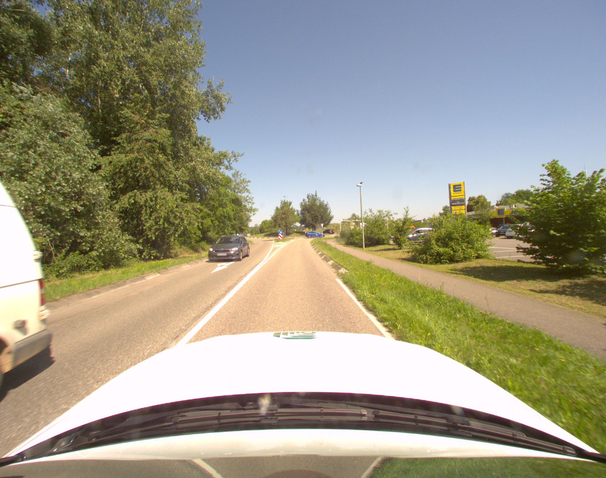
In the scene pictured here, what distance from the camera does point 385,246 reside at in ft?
86.3

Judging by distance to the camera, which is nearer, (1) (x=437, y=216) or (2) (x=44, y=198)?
(2) (x=44, y=198)

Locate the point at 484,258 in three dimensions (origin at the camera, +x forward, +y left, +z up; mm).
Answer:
(13780, -9080, -930)

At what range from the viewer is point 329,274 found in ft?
31.7

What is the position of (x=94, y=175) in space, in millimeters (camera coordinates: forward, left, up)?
(11650, 9611, 2883)

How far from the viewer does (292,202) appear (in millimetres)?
69430

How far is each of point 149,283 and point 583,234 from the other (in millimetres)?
13051

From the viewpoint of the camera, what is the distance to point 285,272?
10.1 m

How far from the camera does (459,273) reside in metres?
10.2

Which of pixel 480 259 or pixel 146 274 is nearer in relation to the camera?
pixel 146 274

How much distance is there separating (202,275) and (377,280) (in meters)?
6.03

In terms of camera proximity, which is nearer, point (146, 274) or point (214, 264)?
point (146, 274)

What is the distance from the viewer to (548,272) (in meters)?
9.22

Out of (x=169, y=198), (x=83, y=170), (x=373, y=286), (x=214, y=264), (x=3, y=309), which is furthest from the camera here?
(x=169, y=198)

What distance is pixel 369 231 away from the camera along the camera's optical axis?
28.0 m

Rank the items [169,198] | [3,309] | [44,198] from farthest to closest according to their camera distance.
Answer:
[169,198], [44,198], [3,309]

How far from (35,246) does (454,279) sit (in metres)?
10.0

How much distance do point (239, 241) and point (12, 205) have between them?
47.5ft

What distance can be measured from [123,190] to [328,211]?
200ft

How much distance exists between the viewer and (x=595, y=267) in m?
8.59

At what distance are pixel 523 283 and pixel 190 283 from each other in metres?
10.2

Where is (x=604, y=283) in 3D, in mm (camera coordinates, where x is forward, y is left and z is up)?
(7429, -7961, -1149)

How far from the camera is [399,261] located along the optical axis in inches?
555
